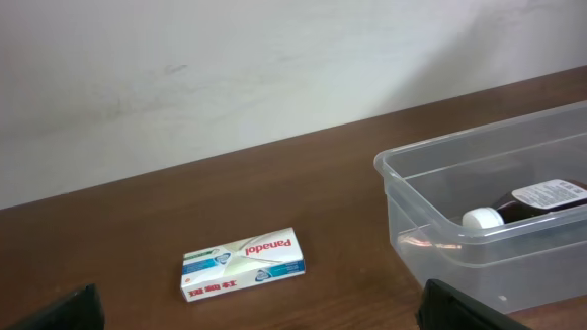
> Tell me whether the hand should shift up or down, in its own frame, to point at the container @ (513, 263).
down
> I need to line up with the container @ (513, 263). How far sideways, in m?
right 0.17 meters
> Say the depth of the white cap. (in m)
approx. 0.29 meters
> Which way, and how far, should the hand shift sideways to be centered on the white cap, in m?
right 0.19 meters
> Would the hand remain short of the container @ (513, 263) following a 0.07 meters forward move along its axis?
yes
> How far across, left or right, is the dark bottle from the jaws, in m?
right 0.27 meters
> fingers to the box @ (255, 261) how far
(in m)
approx. 0.24 meters
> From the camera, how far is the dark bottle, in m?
approx. 0.30 meters
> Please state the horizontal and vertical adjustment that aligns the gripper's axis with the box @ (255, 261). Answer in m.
left 0.01 meters, down 0.14 meters
